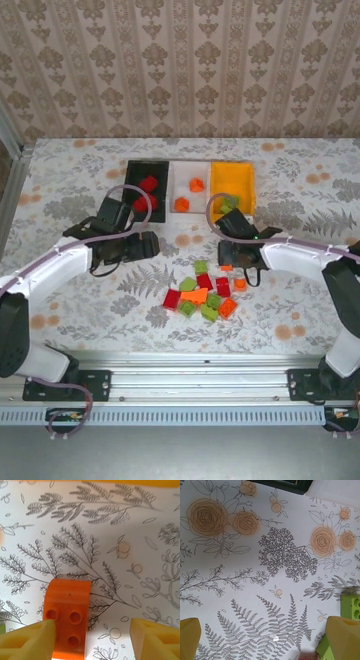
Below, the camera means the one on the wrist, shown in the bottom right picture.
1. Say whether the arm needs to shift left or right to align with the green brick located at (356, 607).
right
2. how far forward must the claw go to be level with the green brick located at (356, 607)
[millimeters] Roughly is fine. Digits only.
82
